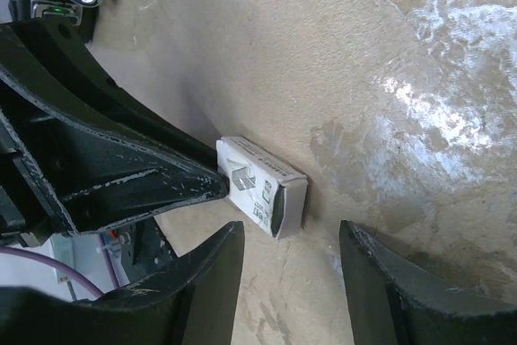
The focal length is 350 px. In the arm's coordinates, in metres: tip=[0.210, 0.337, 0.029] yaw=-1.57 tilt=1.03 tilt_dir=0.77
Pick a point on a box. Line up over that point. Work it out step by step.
Box: pixel (267, 189)
Going straight down, the gripper lands at: (324, 219)
Gap right in the image ≈ -0.019 m
Gap up in the image ≈ 0.014 m
Image right, in the arm's axes = (cos(yaw), sin(yaw)) = (cos(-1.57), sin(-1.57)) = (0.001, -1.000)
Image up, in the arm's axes = (-sin(yaw), cos(yaw)) = (1.000, 0.001)
Move = gap right × image right + gap up × image up = -0.019 × (0.001, -1.000) + 0.014 × (1.000, 0.001) = (0.014, 0.019) m
Goal = tip + move = (0.210, 0.337) + (0.014, 0.019) = (0.224, 0.356) m
Length of the move = √(0.014² + 0.019²) = 0.024 m
Lined up before moving (within 0.02 m)? 0.024 ≥ 0.02, so no
